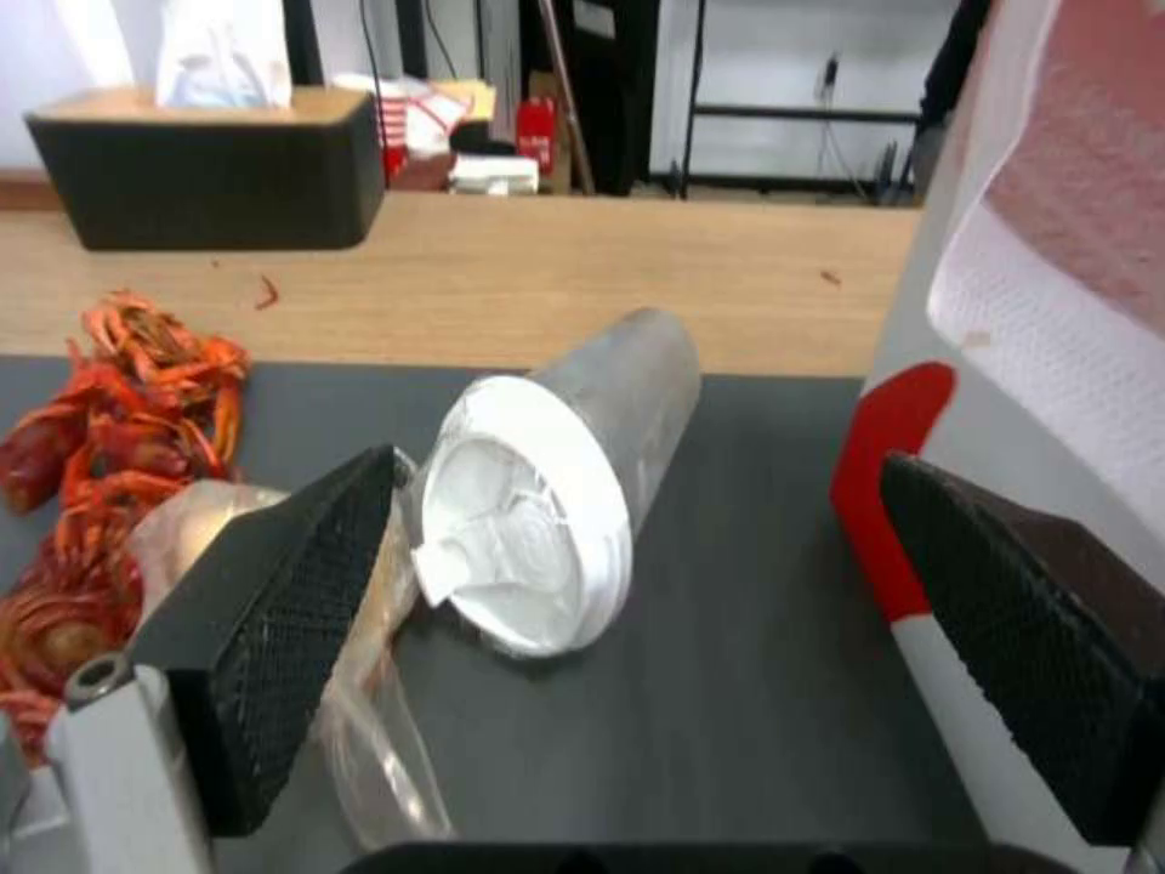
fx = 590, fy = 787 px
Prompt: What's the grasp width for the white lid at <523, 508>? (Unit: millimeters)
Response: I'd put it at 84 millimeters.

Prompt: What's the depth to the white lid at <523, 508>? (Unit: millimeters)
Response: 222 millimeters.

